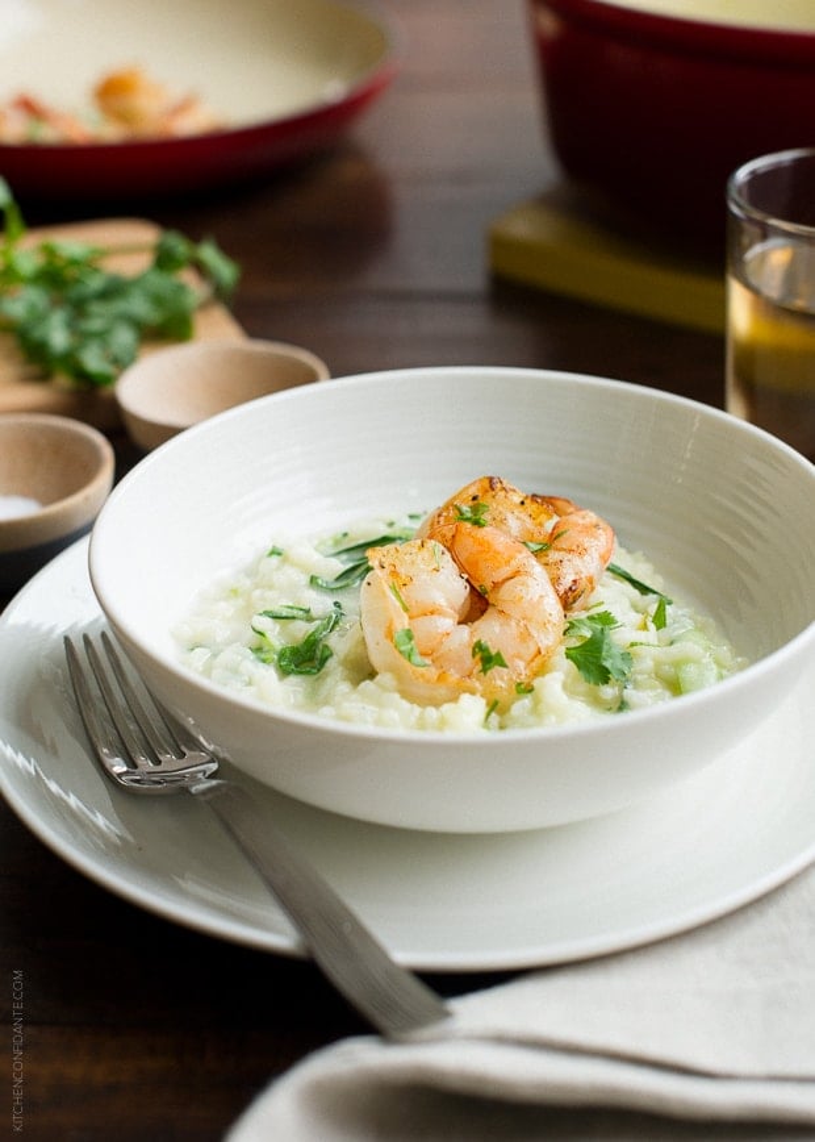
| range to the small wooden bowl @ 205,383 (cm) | 81.1 |
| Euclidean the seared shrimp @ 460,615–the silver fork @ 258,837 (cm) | 9.5 |
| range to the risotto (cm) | 57.4 |
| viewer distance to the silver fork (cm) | 53.1 |
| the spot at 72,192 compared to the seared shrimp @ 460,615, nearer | seared shrimp @ 460,615 |
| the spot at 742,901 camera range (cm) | 51.6 |
